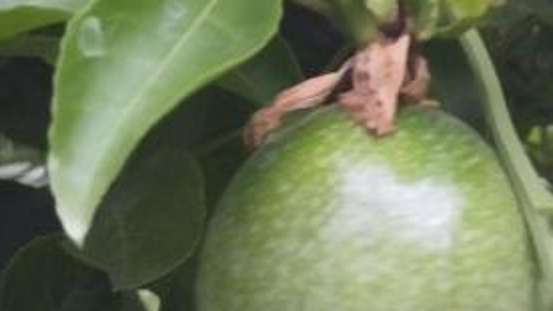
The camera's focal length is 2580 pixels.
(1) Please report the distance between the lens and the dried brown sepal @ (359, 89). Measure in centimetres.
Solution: around 48.4 centimetres
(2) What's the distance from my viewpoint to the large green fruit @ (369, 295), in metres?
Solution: around 0.457 metres
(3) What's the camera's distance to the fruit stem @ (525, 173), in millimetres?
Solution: around 491 millimetres
